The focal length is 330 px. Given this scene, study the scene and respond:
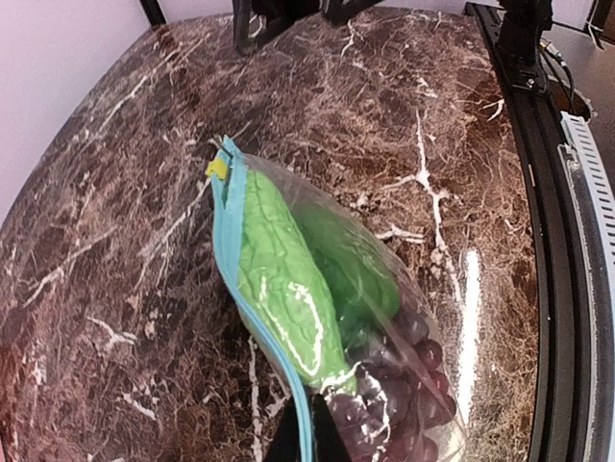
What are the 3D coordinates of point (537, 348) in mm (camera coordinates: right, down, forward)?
(193, 94, 207)

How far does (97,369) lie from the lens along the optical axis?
0.253 metres

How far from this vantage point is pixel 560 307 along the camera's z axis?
218 mm

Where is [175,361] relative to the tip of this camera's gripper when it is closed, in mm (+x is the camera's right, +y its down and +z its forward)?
(-107, 54, 158)

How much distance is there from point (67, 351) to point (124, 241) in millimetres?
135

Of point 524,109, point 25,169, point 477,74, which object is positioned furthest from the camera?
point 25,169

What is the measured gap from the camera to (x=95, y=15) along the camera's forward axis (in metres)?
0.504

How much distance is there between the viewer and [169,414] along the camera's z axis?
0.747 feet

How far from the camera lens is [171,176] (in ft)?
1.156

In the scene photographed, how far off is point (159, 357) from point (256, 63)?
0.410 m

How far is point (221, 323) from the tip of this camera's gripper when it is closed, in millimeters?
183

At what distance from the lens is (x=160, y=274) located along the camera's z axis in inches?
11.50

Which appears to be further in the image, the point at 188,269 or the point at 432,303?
the point at 188,269

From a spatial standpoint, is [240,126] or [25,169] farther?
[25,169]

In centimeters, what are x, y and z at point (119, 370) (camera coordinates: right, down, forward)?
(-16.3, 12.5, 25.1)

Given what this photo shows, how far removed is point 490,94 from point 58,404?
0.610 meters

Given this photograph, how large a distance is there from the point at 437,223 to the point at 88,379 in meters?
0.357

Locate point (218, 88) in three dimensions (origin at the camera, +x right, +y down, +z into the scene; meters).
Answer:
(-0.114, -0.203, 0.426)

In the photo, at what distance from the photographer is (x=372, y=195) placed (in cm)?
30.0

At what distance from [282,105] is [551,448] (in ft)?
1.457

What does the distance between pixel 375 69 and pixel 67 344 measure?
1.616 ft

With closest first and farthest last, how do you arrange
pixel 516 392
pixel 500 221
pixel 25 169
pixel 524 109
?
1. pixel 516 392
2. pixel 500 221
3. pixel 524 109
4. pixel 25 169

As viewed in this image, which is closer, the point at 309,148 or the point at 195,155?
the point at 309,148

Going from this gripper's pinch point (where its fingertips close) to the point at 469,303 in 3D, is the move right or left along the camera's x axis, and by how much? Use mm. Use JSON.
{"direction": "right", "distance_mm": 135}

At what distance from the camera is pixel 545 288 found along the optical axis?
0.230m

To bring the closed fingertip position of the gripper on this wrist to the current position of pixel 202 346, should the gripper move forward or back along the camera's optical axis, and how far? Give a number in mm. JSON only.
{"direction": "forward", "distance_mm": 161}

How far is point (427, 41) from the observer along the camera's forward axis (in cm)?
42.4
